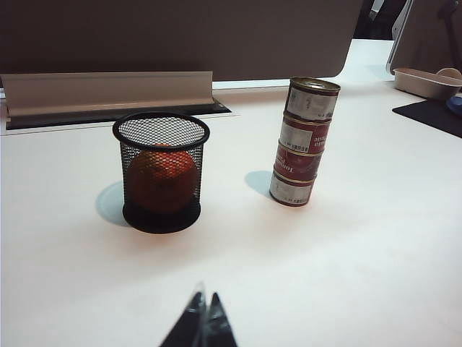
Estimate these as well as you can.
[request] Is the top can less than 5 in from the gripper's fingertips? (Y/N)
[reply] N
